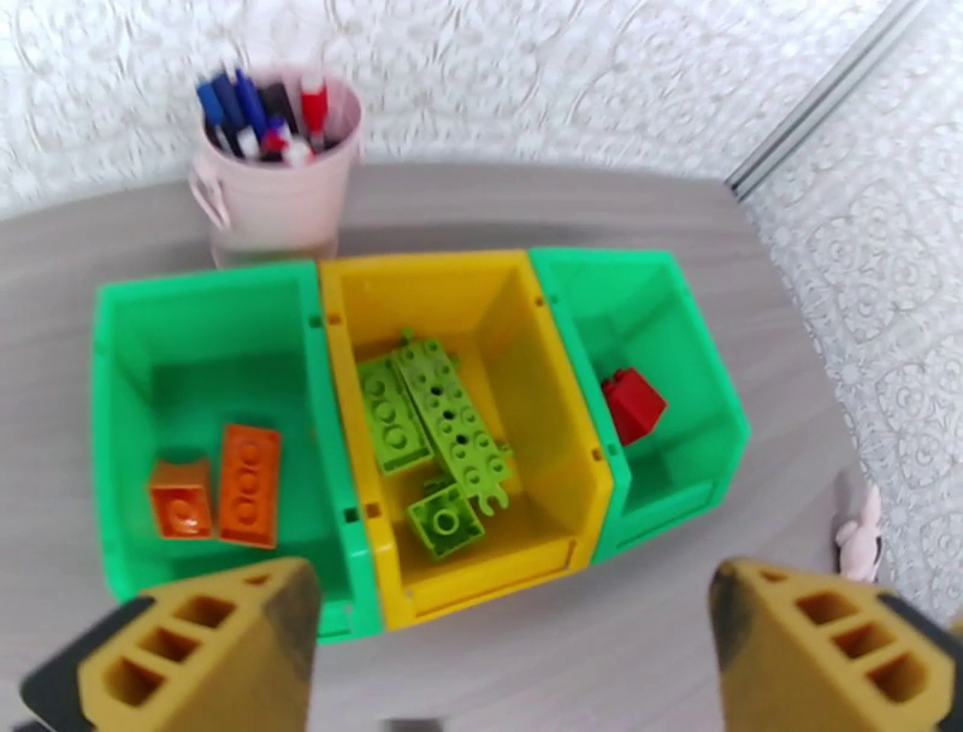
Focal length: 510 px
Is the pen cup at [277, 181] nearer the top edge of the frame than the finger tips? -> yes
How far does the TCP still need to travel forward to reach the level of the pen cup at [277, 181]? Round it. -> around 7 inches
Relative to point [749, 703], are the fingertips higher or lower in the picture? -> higher
